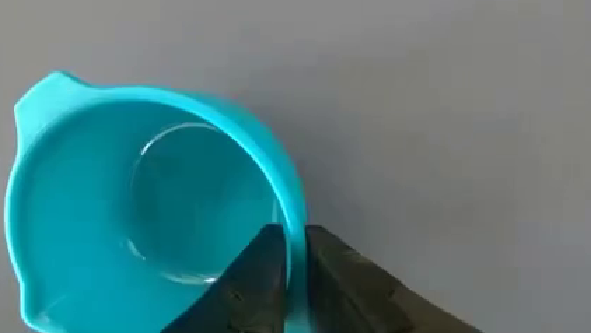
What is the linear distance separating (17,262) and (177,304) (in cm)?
4.5

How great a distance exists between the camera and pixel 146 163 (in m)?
0.136

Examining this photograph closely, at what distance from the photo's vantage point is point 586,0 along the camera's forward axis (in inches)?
5.14

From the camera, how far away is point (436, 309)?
6.8cm

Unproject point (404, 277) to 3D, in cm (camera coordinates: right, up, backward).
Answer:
(3.5, -3.6, -15.1)

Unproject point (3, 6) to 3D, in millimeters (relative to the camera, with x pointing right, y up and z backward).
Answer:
(-91, 50, -132)

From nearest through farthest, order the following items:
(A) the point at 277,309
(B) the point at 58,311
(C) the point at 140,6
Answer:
(A) the point at 277,309 → (B) the point at 58,311 → (C) the point at 140,6

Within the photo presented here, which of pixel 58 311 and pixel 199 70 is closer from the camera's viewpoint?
pixel 58 311

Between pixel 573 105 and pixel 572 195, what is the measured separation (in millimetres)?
27

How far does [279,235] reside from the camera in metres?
0.098

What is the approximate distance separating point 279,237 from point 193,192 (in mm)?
50

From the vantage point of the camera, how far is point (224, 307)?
0.215ft

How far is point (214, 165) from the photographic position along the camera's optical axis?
13.6 centimetres

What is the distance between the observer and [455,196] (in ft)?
0.473

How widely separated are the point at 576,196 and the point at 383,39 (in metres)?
0.075

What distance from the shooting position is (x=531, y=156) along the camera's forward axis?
5.54 inches

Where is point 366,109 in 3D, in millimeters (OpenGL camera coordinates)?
(21, 17, -138)

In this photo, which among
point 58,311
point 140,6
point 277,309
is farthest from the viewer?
point 140,6

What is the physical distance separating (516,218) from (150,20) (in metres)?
0.127

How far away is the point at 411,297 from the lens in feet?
0.237

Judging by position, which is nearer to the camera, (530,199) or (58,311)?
(58,311)

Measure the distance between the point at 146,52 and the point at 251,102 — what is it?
0.036 m
